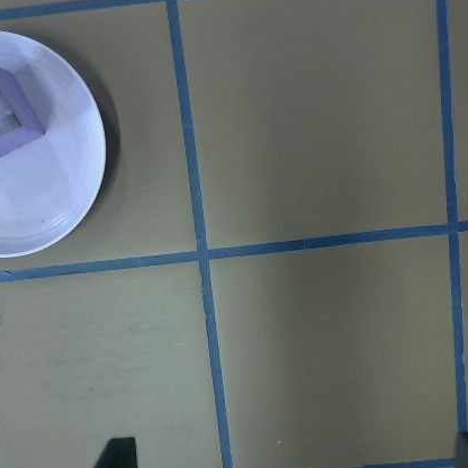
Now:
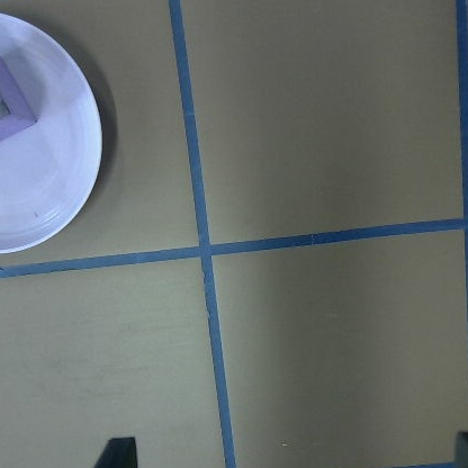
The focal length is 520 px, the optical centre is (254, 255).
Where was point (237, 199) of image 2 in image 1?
[233, 206]
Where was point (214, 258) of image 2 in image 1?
[211, 262]
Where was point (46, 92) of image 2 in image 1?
[54, 106]
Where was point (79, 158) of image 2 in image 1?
[84, 167]
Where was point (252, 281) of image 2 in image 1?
[247, 284]
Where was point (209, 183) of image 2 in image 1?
[207, 191]
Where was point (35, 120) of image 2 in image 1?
[43, 132]
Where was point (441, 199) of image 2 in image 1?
[426, 206]
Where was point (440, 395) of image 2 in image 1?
[428, 394]
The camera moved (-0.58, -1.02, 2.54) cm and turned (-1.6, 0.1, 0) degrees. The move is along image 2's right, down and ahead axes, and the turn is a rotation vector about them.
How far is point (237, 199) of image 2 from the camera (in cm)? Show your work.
In image 1: (233, 206)
Lens distortion: small
Without the rotation = (233, 206) rotated by (1.6, -0.1, 0) degrees = (232, 191)
Shift in y = 191 - 199 = -8 px, too small to triangulate
Depth by eye ≈ 47.1 cm
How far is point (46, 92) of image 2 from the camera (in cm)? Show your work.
In image 1: (54, 106)
Lens distortion: small
Without the rotation = (54, 106) rotated by (1.6, -0.1, 0) degrees = (51, 90)
Shift in x = 51 - 46 = 5 px, too small to triangulate
Depth by eye ≈ 45.2 cm
